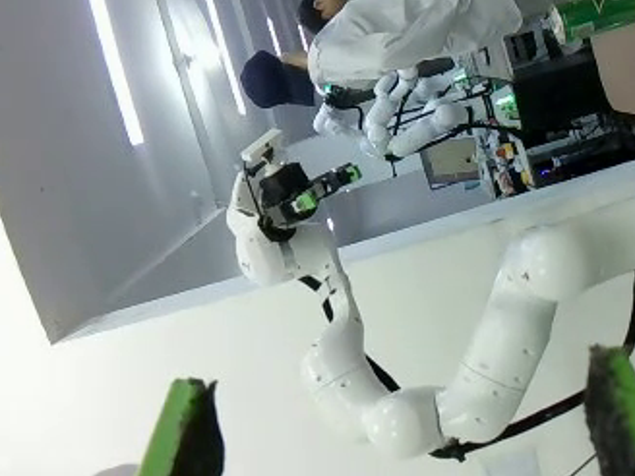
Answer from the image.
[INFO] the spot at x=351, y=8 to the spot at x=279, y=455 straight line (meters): 1.4
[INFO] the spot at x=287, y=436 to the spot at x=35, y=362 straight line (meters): 0.9
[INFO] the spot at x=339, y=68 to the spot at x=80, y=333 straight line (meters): 1.2
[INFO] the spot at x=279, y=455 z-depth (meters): 2.1
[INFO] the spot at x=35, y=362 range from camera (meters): 2.3
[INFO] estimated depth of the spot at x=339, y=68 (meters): 2.0
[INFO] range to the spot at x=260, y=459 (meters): 2.2
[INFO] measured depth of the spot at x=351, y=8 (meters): 2.0
